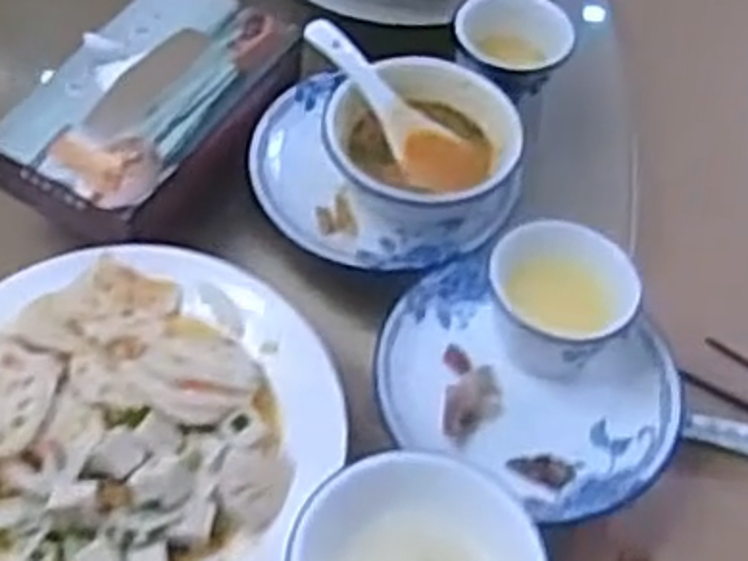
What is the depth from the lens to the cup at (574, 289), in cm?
61.5
